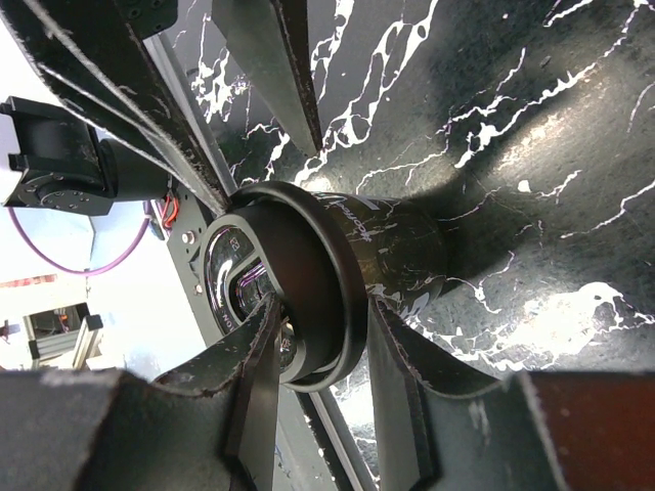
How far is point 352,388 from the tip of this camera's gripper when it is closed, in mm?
159

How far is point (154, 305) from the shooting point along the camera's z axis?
0.533 meters

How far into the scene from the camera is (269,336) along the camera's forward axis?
0.350 ft

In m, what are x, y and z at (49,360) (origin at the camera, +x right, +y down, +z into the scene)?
(-1.345, 0.528, 1.890)

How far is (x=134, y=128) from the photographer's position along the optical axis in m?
0.157

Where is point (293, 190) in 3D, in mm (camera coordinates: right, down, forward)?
(-14, -22, 149)

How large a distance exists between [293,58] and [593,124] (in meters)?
0.122

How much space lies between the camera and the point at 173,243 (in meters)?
0.453

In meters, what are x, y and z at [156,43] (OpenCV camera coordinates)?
(-0.190, -0.224, 0.430)

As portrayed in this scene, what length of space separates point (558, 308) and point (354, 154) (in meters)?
0.143

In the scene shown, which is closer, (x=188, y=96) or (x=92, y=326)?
(x=188, y=96)

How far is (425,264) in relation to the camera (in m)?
0.183

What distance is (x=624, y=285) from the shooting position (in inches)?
6.33

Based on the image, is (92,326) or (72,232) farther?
(92,326)

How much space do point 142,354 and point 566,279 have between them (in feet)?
1.946

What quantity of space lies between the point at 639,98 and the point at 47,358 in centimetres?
235.2

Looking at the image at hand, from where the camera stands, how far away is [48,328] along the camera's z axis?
92.26 inches

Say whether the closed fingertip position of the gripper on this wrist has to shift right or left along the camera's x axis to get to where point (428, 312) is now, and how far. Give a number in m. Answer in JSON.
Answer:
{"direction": "right", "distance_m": 0.057}

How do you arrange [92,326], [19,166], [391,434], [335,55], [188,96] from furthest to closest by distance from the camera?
[92,326] → [188,96] → [19,166] → [335,55] → [391,434]

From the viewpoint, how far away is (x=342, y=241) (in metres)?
0.140

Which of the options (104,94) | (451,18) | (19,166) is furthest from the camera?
(19,166)

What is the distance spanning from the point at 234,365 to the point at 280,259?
60 millimetres

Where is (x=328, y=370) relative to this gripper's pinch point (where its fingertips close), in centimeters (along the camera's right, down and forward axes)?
(0.0, 2.7, 0.3)

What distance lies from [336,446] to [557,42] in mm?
296

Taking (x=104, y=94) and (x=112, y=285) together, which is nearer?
(x=104, y=94)

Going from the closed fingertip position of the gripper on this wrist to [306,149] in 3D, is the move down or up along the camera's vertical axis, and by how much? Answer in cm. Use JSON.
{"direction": "up", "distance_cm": 6.5}

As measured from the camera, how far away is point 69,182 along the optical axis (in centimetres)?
33.4
